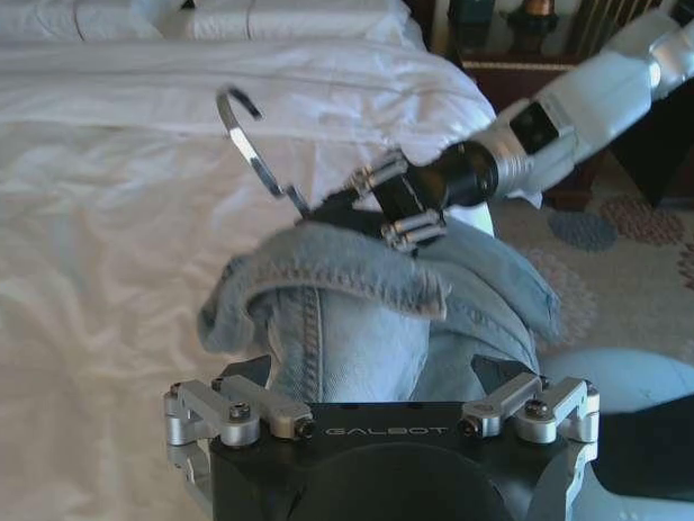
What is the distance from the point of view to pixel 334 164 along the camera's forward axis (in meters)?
0.907

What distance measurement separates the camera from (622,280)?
151.1 cm

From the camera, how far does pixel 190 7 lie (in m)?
1.655

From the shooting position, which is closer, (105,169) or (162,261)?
(162,261)

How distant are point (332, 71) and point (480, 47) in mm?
647

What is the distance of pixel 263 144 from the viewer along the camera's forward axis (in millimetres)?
945

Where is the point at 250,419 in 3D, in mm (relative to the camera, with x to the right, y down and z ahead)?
(-32, 52, 145)

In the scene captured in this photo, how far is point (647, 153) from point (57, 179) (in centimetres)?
206.4

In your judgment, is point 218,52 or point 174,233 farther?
point 218,52

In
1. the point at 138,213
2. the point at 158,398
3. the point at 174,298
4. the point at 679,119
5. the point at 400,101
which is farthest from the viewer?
the point at 679,119

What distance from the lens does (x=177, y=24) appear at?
5.038ft

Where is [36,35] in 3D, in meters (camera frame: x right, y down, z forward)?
(-1.016, -0.737, 1.449)

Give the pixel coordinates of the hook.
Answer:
[248,143]

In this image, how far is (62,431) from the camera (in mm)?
506

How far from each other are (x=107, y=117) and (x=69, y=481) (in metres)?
0.789

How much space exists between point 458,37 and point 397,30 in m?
0.239

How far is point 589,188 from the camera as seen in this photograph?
5.649 ft

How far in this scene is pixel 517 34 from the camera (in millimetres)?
1525
